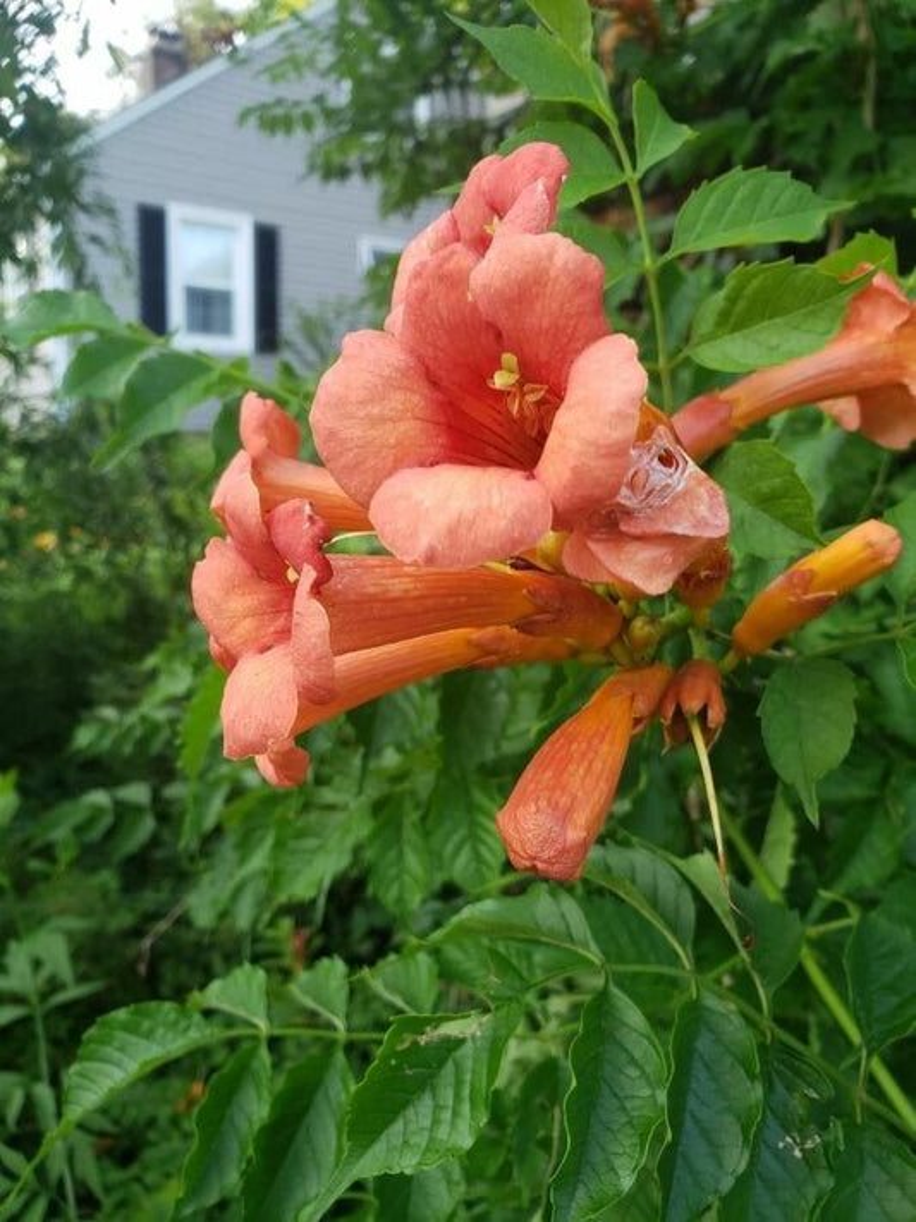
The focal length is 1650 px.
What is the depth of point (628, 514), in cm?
27.4
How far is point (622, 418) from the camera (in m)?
0.251
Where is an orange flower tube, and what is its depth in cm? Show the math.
Pixel: (578, 775)
Endpoints: (521, 868), (657, 664)
Apparent size = √((657 - 521)² + (868 - 664)²) = 245 px
Actual size ≈ 4.4 cm
Distance from the camera = focal length × actual size / apparent size = 1650 × 4.4 / 245 = 29.6 cm
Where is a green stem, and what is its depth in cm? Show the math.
Pixel: (647, 262)
Endpoints: (612, 117), (671, 409)
Apparent size = √((671 - 612)² + (409 - 117)²) = 298 px
Actual size ≈ 6.2 cm
Distance from the camera = focal length × actual size / apparent size = 1650 × 6.2 / 298 = 34.3 cm
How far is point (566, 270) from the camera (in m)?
0.262
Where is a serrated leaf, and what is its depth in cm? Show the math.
Pixel: (750, 212)
Endpoints: (674, 222), (848, 205)
Apparent size = √((848 - 674)² + (222 - 205)²) = 175 px
Actual size ≈ 3.4 cm
Distance from the camera = focal length × actual size / apparent size = 1650 × 3.4 / 175 = 32.1 cm
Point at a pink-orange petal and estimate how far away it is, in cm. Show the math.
Pixel: (593, 428)
Endpoints: (566, 519), (621, 336)
Apparent size = √((621 - 566)² + (519 - 336)²) = 191 px
Actual size ≈ 3.0 cm
Distance from the camera = focal length × actual size / apparent size = 1650 × 3.0 / 191 = 25.9 cm
